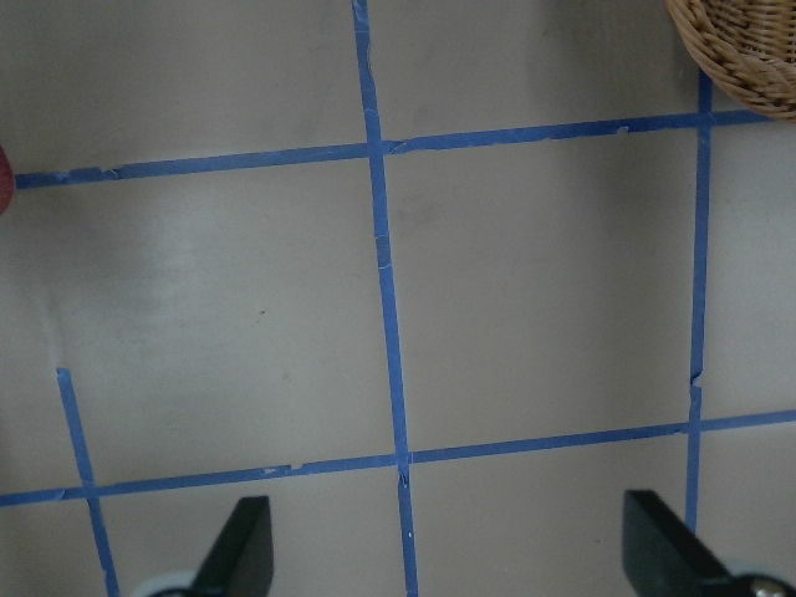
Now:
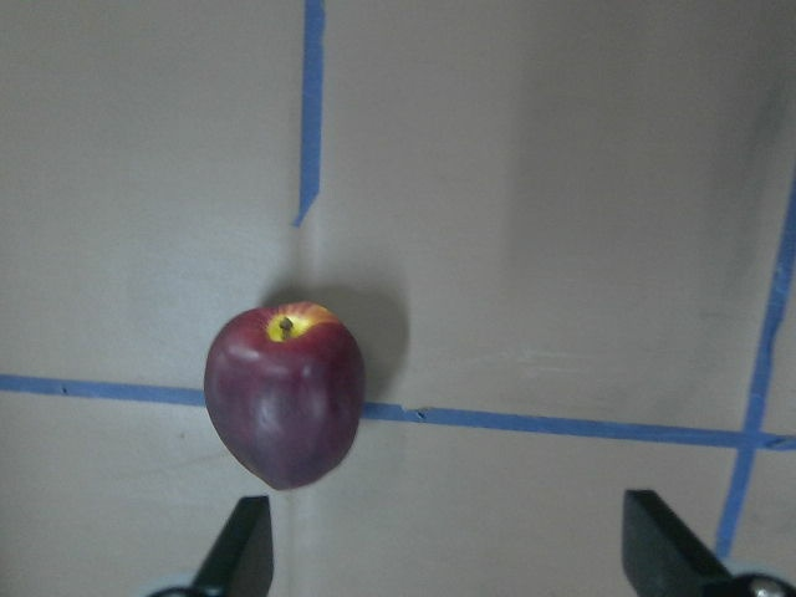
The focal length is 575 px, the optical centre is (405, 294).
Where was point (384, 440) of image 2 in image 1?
[95, 197]
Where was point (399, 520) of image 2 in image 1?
[125, 266]
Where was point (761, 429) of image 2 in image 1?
[381, 138]
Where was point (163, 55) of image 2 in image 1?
out of view
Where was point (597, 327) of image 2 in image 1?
[233, 72]
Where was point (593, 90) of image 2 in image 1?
out of view
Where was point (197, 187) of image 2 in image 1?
out of view
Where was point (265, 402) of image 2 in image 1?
out of view
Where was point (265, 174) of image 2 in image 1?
out of view
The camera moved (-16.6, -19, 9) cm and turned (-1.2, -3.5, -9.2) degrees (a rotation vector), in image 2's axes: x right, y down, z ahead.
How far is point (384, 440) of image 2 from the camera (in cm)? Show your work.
Same point in image 1: (95, 197)
Lens distortion: small
Without the rotation = (95, 197) rotated by (1.2, 3.5, 9.2) degrees = (157, 143)
Shift in y = 143 - 440 = -297 px
Pixels from centre = 143 - 294 = -151 px
Depth = (focal length * move down - pixels from centre * move ahead) / shift = (575 * (-19) - (-151) * 9) / (-297) = (-10925 - (-1359)) / (-297) = -9566 / (-297) = 32.2 cm
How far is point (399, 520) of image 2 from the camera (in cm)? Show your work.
Same point in image 1: (125, 266)
Lens distortion: small
Without the rotation = (125, 266) rotated by (1.2, 3.5, 9.2) degrees = (175, 214)
Shift in y = 214 - 520 = -306 px
Pixels from centre = 214 - 294 = -80 px
Depth = (focal length * move down - pixels from centre * move ahead) / shift = (575 * (-19) - (-80) * 9) / (-306) = (-10925 - (-720)) / (-306) = -10205 / (-306) = 33.3 cm
